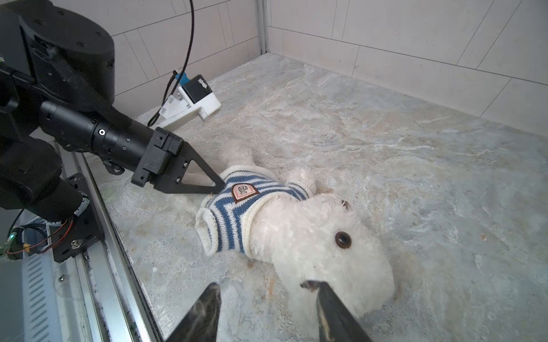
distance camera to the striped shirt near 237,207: 0.24 metres.
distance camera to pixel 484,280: 0.25 metres.
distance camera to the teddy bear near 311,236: 0.19 metres.
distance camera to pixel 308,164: 0.39 metres.
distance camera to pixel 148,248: 0.32 metres.
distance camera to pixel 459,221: 0.30 metres.
